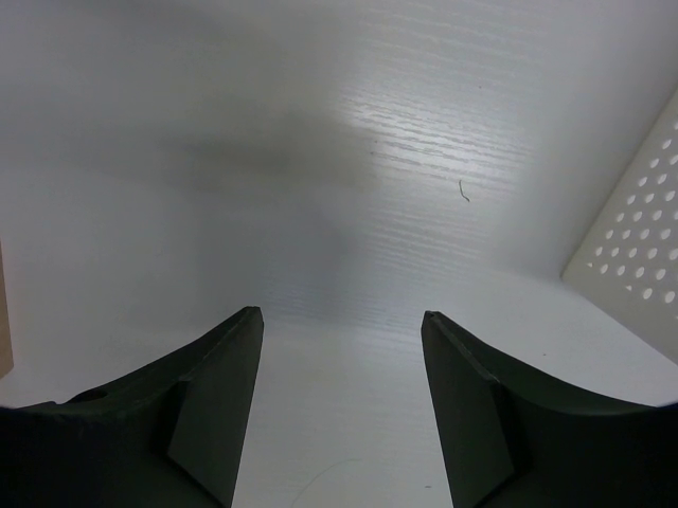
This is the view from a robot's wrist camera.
Is the wood block seen at column 5, row 344 positioned to the left or right of the gripper in this frame?
(1) right
(2) left
(2)

In which direction and by how much should the end effector translate sideways to align with the white perforated tray seen at column 622, row 267?
(1) right 13cm
(2) left 13cm
(1)

How far away does the white perforated tray seen at column 622, row 267 sit from the point where this was shot?
(1) 36cm
(2) 26cm
(3) 18cm
(3)

